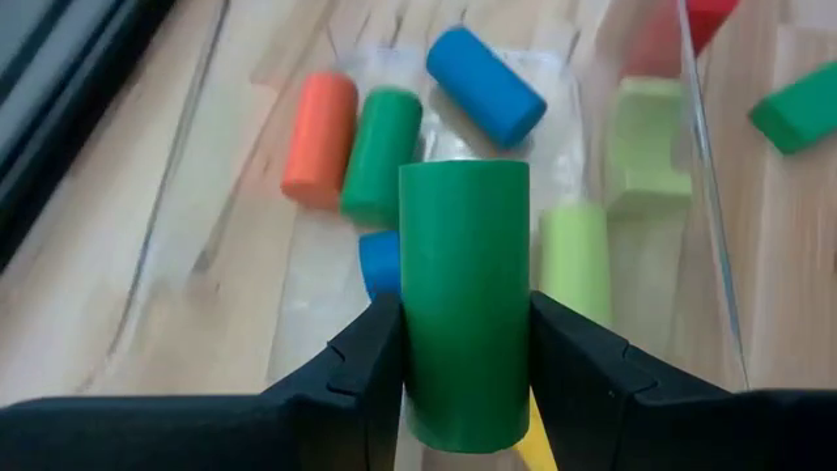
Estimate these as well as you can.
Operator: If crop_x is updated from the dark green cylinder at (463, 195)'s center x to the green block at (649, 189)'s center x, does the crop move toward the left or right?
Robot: right
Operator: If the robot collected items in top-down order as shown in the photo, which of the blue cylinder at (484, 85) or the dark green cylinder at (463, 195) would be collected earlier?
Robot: the blue cylinder
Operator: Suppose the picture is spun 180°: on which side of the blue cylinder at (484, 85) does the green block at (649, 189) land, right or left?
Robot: left
